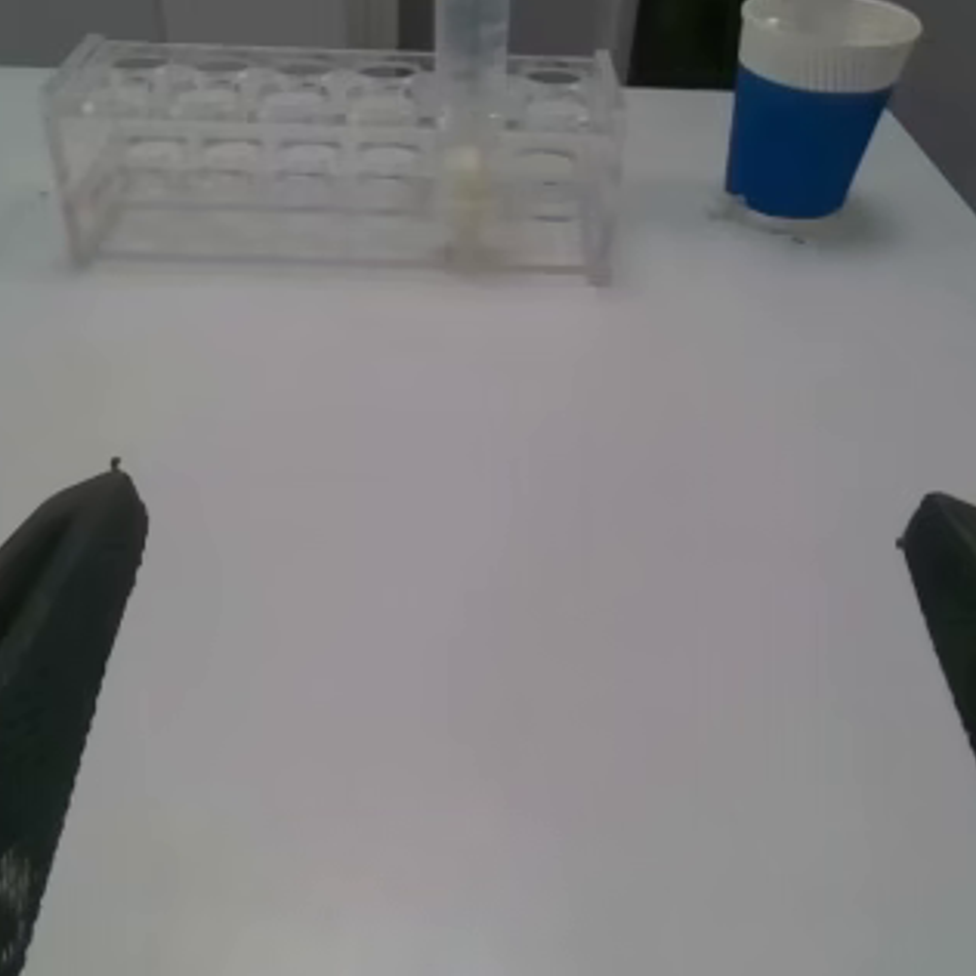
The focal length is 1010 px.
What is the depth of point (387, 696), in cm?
27.9
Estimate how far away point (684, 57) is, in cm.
255.8
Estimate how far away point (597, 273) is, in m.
0.44
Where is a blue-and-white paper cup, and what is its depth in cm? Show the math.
Pixel: (813, 75)
Edge pixels: (737, 100), (878, 114)
Apparent size = √((878 - 737)² + (114 - 100)²) = 142 px
Real size ≈ 6.2 cm
Depth = focal length · real size / apparent size = 1010 · 6.2 / 142 = 44.1 cm
